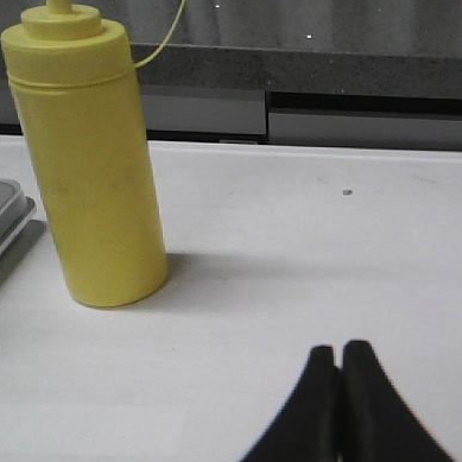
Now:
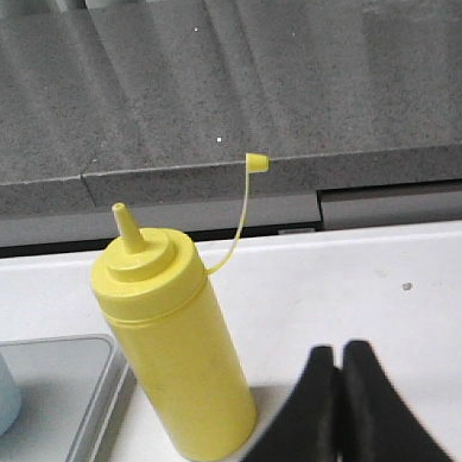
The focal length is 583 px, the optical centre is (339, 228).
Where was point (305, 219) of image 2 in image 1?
[249, 131]
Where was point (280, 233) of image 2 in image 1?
[221, 141]
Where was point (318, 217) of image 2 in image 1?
[264, 130]
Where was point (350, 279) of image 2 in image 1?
[289, 182]
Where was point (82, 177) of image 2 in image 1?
hidden
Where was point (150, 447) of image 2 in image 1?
[41, 292]
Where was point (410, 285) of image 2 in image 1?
[350, 192]
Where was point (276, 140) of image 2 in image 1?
[230, 37]
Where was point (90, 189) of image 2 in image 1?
hidden
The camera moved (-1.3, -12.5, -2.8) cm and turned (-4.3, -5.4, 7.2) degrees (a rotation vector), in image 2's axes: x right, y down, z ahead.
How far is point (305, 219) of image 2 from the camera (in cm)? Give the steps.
Match in image 1: (249, 131)
Lens distortion: small
Corrected for the turn = (249, 131) rotated by (4.3, 5.4, -7.2) degrees = (289, 96)
Disparity in y = 96 - 219 = -123 px
Pixels from centre = 96 - 228 = -132 px
Depth = (focal length * move down - pixels from centre * move ahead) / disparity = (583 * (-12.5) - (-132) * (-2.8)) / (-123) = (-7287.5 - 369.6) / (-123) = -7657.1 / (-123) = 62.3 cm
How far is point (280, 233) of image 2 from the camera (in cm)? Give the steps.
Match in image 1: (221, 141)
Lens distortion: small
Corrected for the turn = (221, 141) rotated by (4.3, 5.4, -7.2) degrees = (263, 110)
Disparity in y = 110 - 233 = -123 px
Pixels from centre = 110 - 228 = -118 px
Depth = (focal length * move down - pixels from centre * move ahead) / disparity = (583 * (-12.5) - (-118) * (-2.8)) / (-123) = (-7287.5 - 330.4) / (-123) = -7617.9 / (-123) = 61.9 cm
